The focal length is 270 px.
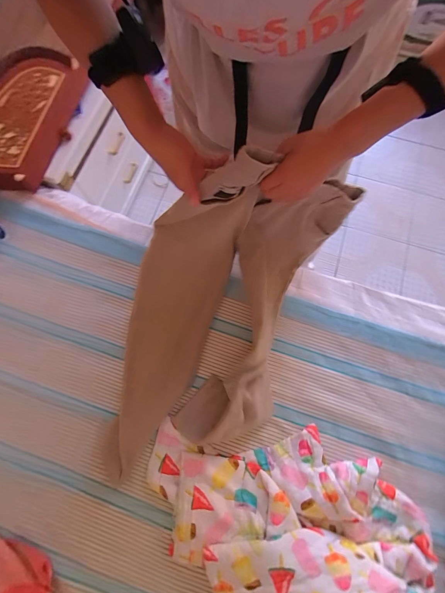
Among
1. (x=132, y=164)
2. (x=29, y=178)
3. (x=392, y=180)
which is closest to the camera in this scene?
(x=29, y=178)

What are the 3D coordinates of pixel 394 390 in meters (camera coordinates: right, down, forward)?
(0.434, 0.238, 0.693)

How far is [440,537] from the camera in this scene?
0.630 m

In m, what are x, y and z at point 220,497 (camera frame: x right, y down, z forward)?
(-0.004, 0.440, 0.601)

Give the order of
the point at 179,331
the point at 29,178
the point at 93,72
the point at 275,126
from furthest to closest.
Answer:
the point at 29,178
the point at 179,331
the point at 275,126
the point at 93,72

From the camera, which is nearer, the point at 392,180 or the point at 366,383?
the point at 366,383

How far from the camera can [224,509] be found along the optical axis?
59.1cm

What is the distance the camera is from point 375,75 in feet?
1.517

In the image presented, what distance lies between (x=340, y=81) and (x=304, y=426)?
0.703 metres

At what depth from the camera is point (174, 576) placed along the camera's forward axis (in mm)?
576

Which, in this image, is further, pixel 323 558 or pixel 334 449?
pixel 334 449

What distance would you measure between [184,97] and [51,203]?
514 mm

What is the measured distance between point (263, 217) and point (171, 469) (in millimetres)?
615

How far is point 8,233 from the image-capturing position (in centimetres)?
74.0

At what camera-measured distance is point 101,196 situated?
1.057 m

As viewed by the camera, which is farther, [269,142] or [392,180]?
[392,180]

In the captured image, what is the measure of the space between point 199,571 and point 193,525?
0.297ft

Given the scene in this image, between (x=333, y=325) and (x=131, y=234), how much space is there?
0.612m

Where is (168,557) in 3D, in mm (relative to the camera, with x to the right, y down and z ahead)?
(-115, 561, 589)

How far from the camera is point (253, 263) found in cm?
66.8

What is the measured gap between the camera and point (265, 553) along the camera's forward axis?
21.77 inches

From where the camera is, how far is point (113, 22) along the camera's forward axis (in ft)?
1.170

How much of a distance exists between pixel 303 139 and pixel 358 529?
0.795 m
